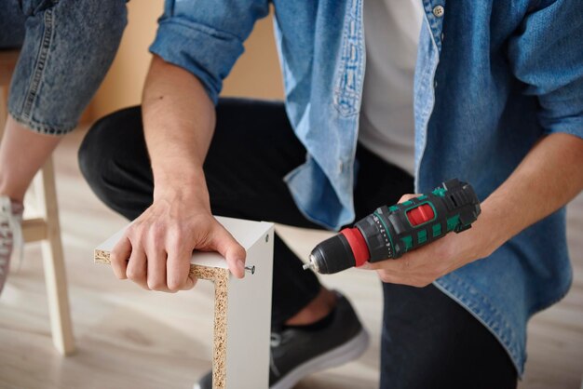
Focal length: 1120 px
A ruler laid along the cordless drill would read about 0.20m.
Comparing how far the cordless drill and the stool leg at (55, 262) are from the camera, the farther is the stool leg.
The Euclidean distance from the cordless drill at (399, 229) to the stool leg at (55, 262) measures 0.74m.
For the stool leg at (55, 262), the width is 0.03m.
